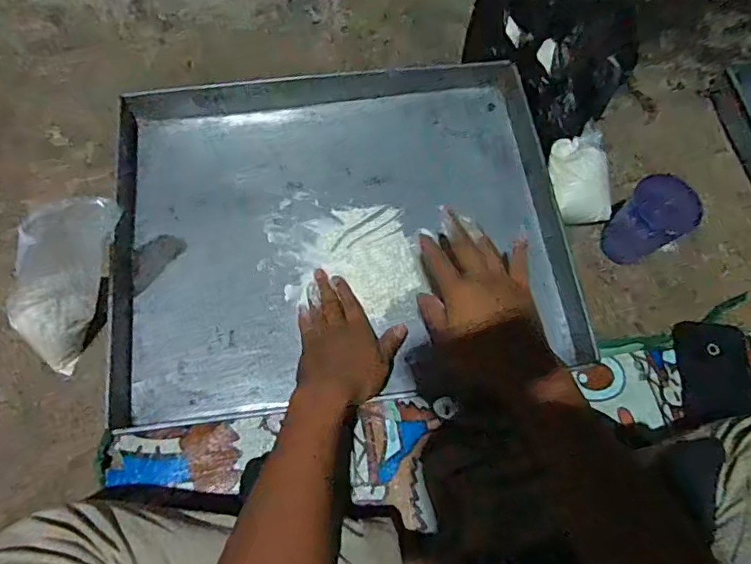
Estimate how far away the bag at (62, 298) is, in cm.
52.8
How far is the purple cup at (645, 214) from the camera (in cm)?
62.9
